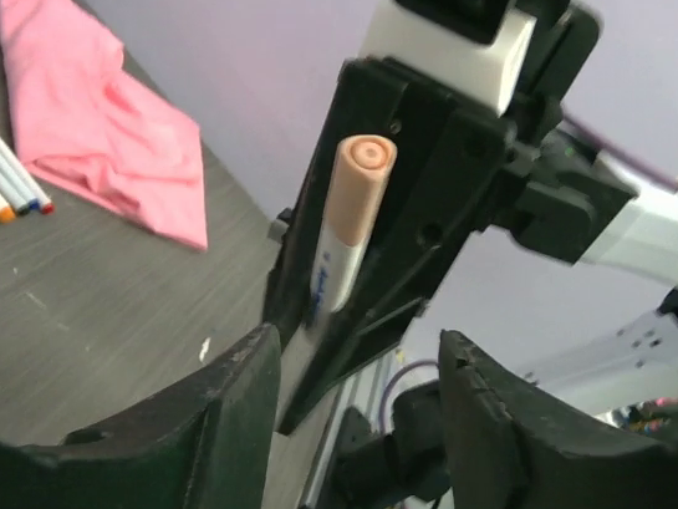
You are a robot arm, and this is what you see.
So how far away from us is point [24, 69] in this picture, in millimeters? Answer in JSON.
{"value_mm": 480}
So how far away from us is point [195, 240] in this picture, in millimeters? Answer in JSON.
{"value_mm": 557}
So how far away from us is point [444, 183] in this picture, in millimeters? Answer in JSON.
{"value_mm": 182}
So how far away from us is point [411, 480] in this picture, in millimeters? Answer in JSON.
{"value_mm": 462}
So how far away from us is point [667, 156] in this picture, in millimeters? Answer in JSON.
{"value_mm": 632}
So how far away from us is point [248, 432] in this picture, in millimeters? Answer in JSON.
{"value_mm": 112}
